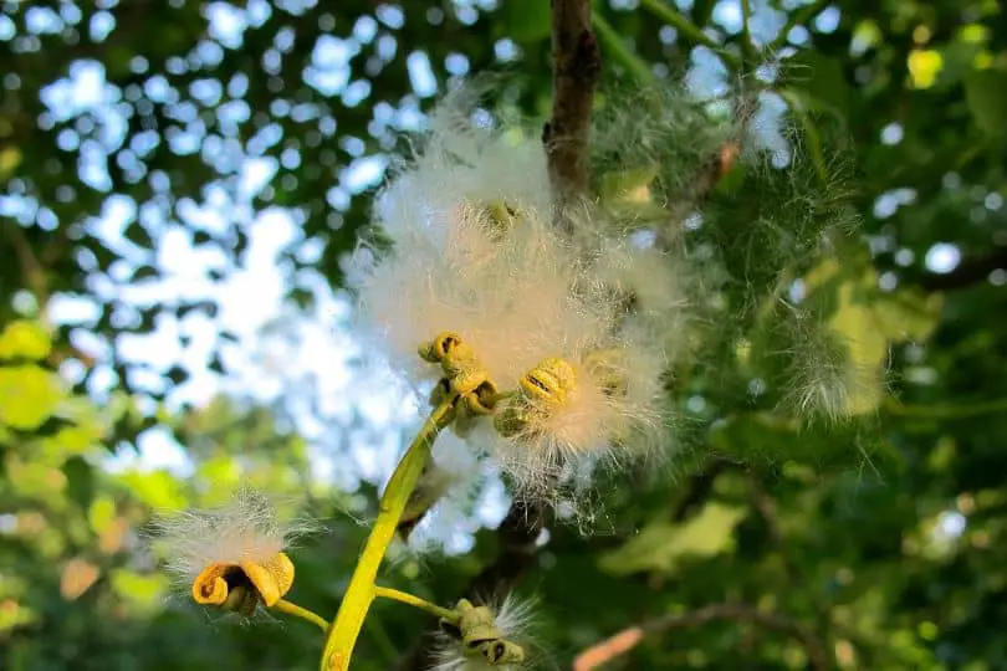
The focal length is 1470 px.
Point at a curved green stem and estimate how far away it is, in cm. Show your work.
Position in the image: (417, 603)
Endpoints: (374, 588), (458, 618)
Span in pixels = √((458 − 374)² + (618 − 588)²) = 89 px
Real span ≈ 1.0 cm
Distance = focal length × real span / span in pixels = 1470 × 1.0 / 89 = 16.5 cm
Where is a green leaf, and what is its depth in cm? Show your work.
Position in the image: (676, 542)
Endpoints: (602, 568), (746, 512)
Span in pixels = √((746 − 602)² + (568 − 512)²) = 155 px
Real span ≈ 3.6 cm
Distance = focal length × real span / span in pixels = 1470 × 3.6 / 155 = 34.1 cm
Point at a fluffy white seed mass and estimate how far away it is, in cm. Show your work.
Position in the image: (516, 301)
Endpoints: (415, 155), (624, 461)
Span in pixels = √((624 − 415)² + (461 − 155)²) = 371 px
Real span ≈ 5.0 cm
Distance = focal length × real span / span in pixels = 1470 × 5.0 / 371 = 19.8 cm
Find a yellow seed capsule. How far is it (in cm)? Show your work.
Position in the image: (244, 583)
Endpoints: (192, 592), (292, 575)
Span in pixels = √((292 − 192)² + (592 − 575)²) = 101 px
Real span ≈ 1.1 cm
Distance = focal length × real span / span in pixels = 1470 × 1.1 / 101 = 16.0 cm
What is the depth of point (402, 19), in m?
0.384
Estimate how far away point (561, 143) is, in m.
0.207
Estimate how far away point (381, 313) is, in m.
0.210
